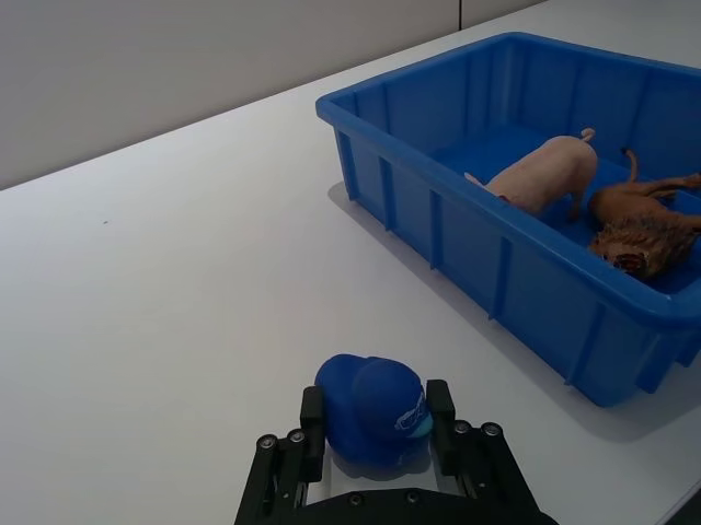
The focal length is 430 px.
Out of the dark-blue toy at pixel (371, 413) and the point at (180, 356), closest to the camera is the dark-blue toy at pixel (371, 413).
The point at (318, 109) and the point at (180, 356) are 17cm apart.
The distance separating the point at (323, 220) and the dark-blue toy at pixel (371, 413) is roughly 17cm.
The distance between the lens and the point at (302, 292) is 26cm.
As the crow flies, the point at (330, 96) to the point at (302, 292) is 13cm.
The distance between the lens and the point at (323, 220) is 31cm.
